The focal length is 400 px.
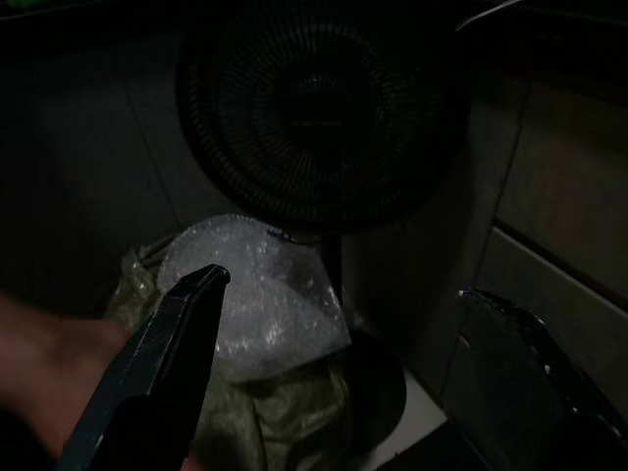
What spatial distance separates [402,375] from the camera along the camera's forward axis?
0.925 metres

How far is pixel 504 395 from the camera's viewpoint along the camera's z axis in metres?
0.085

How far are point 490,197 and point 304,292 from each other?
0.325m

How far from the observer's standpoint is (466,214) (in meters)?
0.548

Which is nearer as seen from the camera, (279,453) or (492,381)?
(492,381)

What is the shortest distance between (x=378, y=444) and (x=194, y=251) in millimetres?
556

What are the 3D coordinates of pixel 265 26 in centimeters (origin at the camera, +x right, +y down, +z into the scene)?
(-5.6, -21.8, 42.7)

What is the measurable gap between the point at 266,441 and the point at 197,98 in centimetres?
50.8

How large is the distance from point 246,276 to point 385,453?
0.490 metres

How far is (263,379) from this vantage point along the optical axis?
2.023ft

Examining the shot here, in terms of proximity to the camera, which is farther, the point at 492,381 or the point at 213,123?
the point at 213,123

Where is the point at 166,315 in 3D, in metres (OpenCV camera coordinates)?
(-0.031, 0.017, 0.081)

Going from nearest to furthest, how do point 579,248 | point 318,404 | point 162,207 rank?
point 579,248
point 318,404
point 162,207

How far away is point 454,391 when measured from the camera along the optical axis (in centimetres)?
79.0

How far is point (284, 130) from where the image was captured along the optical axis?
484 millimetres

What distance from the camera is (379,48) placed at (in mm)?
432

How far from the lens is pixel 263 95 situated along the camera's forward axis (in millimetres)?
467

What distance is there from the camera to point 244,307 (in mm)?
638

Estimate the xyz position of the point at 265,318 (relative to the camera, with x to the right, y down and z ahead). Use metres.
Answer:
(-0.082, 0.139, 0.626)

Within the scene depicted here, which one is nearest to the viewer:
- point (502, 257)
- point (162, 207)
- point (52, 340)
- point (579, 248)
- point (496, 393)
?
point (496, 393)

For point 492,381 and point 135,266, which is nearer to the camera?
point 492,381

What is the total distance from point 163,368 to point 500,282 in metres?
0.546

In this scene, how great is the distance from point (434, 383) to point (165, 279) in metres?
0.592
